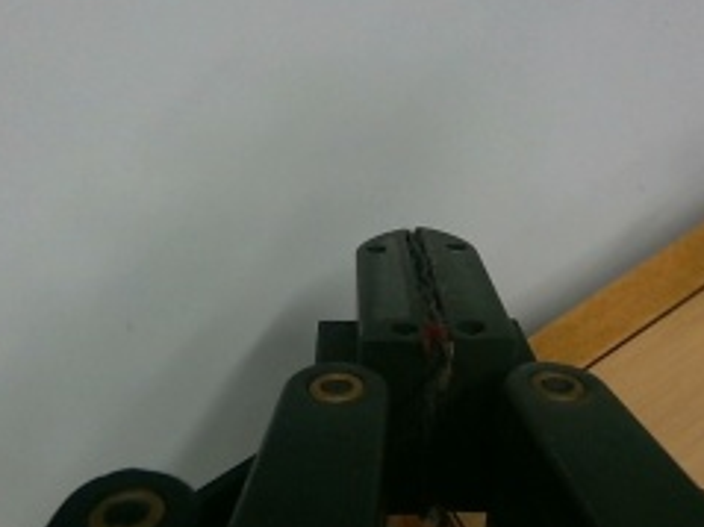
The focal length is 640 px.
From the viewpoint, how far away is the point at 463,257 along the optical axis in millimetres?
99

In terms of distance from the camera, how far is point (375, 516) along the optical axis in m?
0.054

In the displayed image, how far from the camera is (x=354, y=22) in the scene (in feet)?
0.525

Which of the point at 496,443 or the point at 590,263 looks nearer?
the point at 496,443

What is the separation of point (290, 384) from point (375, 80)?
99 mm

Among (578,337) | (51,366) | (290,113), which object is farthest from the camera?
(290,113)

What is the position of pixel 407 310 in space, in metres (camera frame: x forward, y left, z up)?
(0.086, -0.007, -0.006)

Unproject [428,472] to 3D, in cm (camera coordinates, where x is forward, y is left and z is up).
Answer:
(8.1, -1.0, -2.7)

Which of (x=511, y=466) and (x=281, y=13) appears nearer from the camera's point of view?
(x=511, y=466)

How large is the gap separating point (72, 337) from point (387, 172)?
0.075 meters

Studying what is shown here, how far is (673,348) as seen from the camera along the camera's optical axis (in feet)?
0.360

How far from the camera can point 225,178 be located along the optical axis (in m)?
0.143

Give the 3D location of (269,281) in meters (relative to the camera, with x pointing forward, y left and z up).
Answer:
(0.133, 0.017, -0.004)

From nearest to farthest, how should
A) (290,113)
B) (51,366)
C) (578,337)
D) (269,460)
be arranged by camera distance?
(269,460) → (578,337) → (51,366) → (290,113)

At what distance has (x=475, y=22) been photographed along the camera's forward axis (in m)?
0.159

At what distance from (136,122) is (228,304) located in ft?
0.172

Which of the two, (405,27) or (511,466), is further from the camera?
(405,27)

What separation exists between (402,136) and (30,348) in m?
0.091

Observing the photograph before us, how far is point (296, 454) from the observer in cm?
6.2

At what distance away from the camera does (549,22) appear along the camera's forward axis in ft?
0.519

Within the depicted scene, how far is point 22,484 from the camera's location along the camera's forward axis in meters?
0.118

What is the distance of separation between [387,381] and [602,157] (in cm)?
8.9
